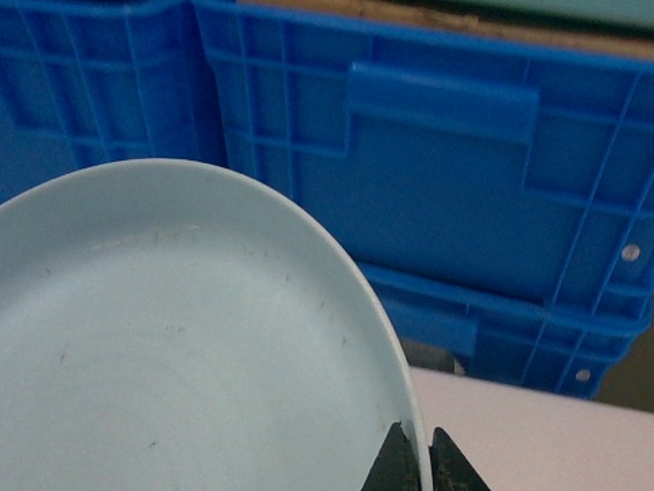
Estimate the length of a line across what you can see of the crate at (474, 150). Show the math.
Physical size ≈ 15.6 cm
Opposite edges: (460, 284), (486, 39)
Size in the image = √((486 - 460)² + (284 - 39)²) = 246 px
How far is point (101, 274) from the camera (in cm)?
15.0
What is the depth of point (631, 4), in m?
0.307
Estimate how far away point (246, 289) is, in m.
0.133
